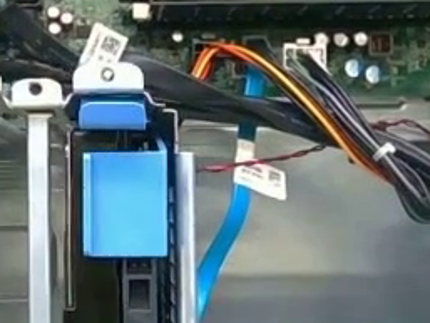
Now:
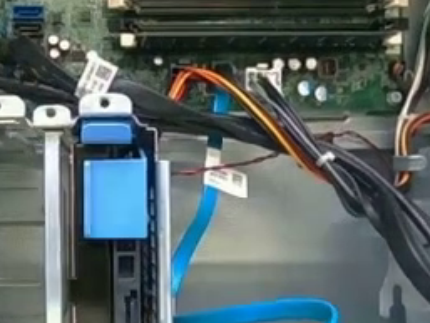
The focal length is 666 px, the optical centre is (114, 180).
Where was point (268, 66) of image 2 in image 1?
[310, 41]
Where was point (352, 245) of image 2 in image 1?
[412, 257]
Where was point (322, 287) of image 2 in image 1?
[376, 306]
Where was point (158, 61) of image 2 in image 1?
[177, 37]
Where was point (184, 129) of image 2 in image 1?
[211, 116]
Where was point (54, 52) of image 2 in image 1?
[54, 27]
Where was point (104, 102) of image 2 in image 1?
[107, 75]
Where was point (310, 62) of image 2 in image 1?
[359, 37]
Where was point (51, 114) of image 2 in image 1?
[35, 91]
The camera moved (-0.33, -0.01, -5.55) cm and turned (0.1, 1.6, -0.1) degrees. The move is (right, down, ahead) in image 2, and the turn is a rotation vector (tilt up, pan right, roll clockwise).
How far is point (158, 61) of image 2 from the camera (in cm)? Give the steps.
Match in image 1: (177, 37)
Lens distortion: small
With the camera's turn undone = (177, 37) rotated by (-0.1, -1.6, 0.1) degrees = (159, 39)
Shift in y = 39 - 61 = -22 px
Pixels from centre = 39 - 180 = -141 px
Depth = (focal length * move down - pixels from centre * move ahead) / shift = (666 * (-0.01) - (-141) * (-5.55)) / (-22) = (-6.66 - 782.55) / (-22) = -789.21 / (-22) = 35.9 cm
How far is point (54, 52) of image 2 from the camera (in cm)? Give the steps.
Match in image 1: (54, 27)
Lens distortion: small
With the camera's turn undone = (54, 27) rotated by (-0.1, -1.6, 0.1) degrees = (35, 28)
Shift in y = 28 - 52 = -24 px
Pixels from centre = 28 - 180 = -152 px
Depth = (focal length * move down - pixels from centre * move ahead) / shift = (666 * (-0.01) - (-152) * (-5.55)) / (-24) = (-6.66 - 843.6) / (-24) = -850.26 / (-24) = 35.4 cm
